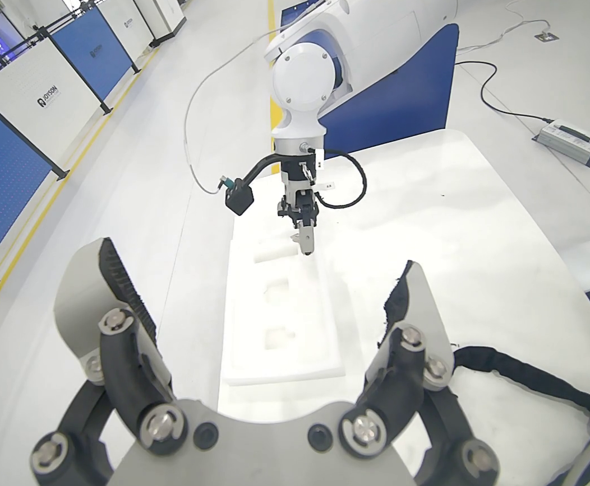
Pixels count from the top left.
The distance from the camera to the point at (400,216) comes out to 58.4 cm.
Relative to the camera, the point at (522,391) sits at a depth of 36.4 cm.
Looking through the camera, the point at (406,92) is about 69.2 cm away.
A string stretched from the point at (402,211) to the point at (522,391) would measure 35.8 cm.
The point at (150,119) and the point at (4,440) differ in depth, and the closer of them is the point at (4,440).
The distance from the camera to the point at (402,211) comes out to 59.2 cm.
